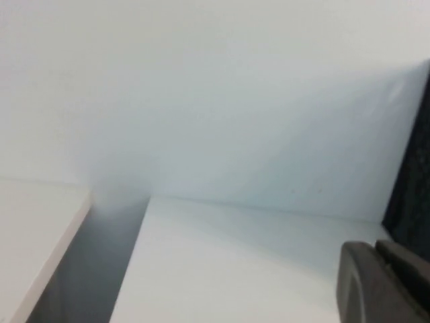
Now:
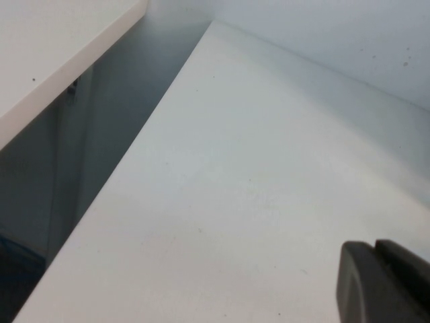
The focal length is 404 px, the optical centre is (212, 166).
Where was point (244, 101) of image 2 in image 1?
[191, 276]
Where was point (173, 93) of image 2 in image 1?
[124, 294]
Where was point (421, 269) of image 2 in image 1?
on the gripper
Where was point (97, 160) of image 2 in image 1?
out of view
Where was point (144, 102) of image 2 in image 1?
[109, 278]
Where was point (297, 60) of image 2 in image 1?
[231, 209]
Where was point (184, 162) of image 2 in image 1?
out of view
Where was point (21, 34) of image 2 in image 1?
out of view
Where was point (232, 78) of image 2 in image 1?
[176, 253]
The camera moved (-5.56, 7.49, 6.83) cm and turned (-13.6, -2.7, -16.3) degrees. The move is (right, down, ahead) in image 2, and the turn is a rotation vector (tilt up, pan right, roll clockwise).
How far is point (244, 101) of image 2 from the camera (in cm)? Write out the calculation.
Match in image 1: (191, 276)
Lens distortion: small
Without the rotation = (191, 276) rotated by (13.6, 2.7, 16.3) degrees = (195, 171)
Disparity in y = 171 - 101 = 70 px
Pixels from centre = 171 - 166 = 5 px
Depth = (focal length * move down - pixels from centre * move ahead) / disparity = (404 * 7.49 - 5 * 6.83) / 70 = (3025.96 - 34.15) / 70 = 2991.81 / 70 = 42.7 cm
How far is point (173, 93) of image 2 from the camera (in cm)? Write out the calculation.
Match in image 1: (124, 294)
Lens distortion: small
Without the rotation = (124, 294) rotated by (13.6, 2.7, 16.3) degrees = (129, 169)
Disparity in y = 169 - 93 = 76 px
Pixels from centre = 169 - 166 = 3 px
Depth = (focal length * move down - pixels from centre * move ahead) / disparity = (404 * 7.49 - 3 * 6.83) / 76 = (3025.96 - 20.49) / 76 = 3005.47 / 76 = 39.5 cm
